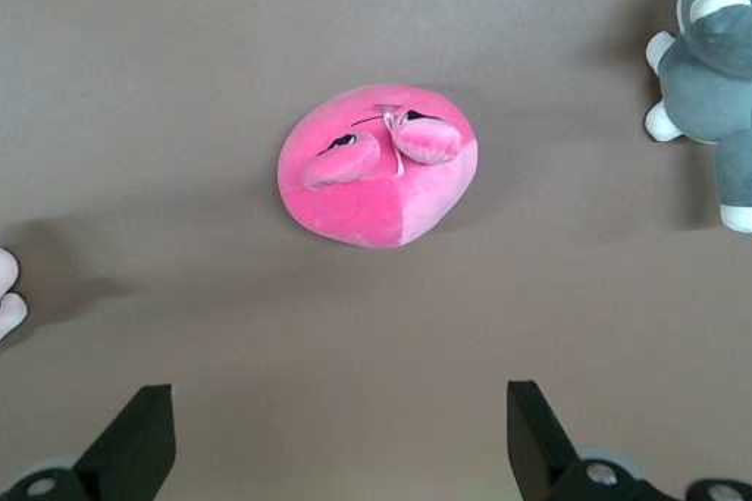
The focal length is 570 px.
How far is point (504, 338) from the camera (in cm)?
64.3
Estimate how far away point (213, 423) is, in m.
0.67
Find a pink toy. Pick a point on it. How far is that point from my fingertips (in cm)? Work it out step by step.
Where the fingertips would meet: at (340, 393), depth ≈ 16.4 cm
Pink toy: at (376, 165), depth ≈ 45.0 cm
Forward = object depth - fingertip depth = 45.0 - 16.4 = 28.6 cm
Right of the fingertips ≈ 1.0 cm
Down from the fingertips ≈ -7.6 cm
Distance = √(forward² + right² + down²) = √(28.6² + 1.0² + (-7.6)²) = 29.6 cm
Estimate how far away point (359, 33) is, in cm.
58.8
